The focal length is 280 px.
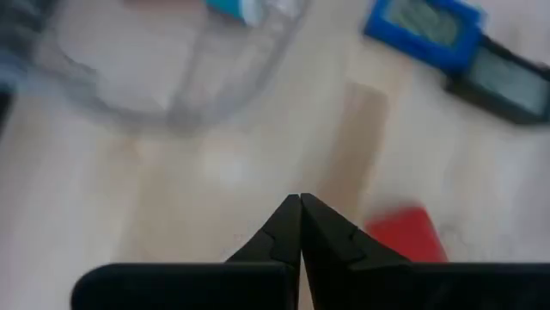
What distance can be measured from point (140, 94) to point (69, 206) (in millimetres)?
81

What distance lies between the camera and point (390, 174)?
0.169m

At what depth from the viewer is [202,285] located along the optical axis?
0.114 feet

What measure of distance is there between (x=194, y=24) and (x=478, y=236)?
0.711ft

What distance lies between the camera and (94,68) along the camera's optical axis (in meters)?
0.170

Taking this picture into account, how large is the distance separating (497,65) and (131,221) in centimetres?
23.4

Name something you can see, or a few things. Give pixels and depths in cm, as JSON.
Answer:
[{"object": "red block", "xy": [404, 234], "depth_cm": 15.1}]

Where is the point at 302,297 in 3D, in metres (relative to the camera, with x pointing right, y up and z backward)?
(0.015, -0.084, -0.167)

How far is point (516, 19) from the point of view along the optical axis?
0.563ft

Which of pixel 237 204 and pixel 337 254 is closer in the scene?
pixel 337 254

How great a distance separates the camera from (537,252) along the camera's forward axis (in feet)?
0.549

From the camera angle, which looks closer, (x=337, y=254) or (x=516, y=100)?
(x=337, y=254)

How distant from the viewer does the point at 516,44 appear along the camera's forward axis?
0.562 ft

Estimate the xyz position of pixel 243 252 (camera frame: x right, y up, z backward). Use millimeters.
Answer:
(-7, -21, -62)

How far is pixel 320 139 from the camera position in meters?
0.169

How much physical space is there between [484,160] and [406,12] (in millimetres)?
101

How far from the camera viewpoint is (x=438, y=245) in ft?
0.506

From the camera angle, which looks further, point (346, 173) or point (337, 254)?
point (346, 173)
